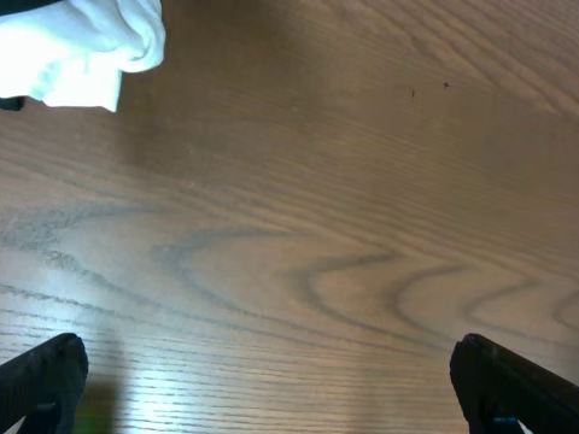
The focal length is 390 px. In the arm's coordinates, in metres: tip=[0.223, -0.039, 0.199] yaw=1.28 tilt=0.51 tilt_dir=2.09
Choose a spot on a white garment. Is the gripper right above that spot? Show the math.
White garment: pixel (50, 53)
Spot straight below the gripper: (168, 236)
Offset right in the image ≈ -0.067 m
Offset up in the image ≈ 0.109 m
Image right, in the arm's axes = (cos(yaw), sin(yaw)) = (cos(1.28), sin(1.28)) = (0.287, 0.958)
Image up, in the arm's axes = (-sin(yaw), cos(yaw)) = (-0.958, 0.287)
Move = offset right × image right + offset up × image up = -0.067 × (0.287, 0.958) + 0.109 × (-0.958, 0.287) = (-0.124, -0.033) m
Target = tip + move = (0.223, -0.039) + (-0.124, -0.033) = (0.099, -0.072) m
Distance to move = √((-0.124)² + (-0.033)²) = 0.128 m
Lined up (within 0.02 m)? 0.128 ≥ 0.02, so no
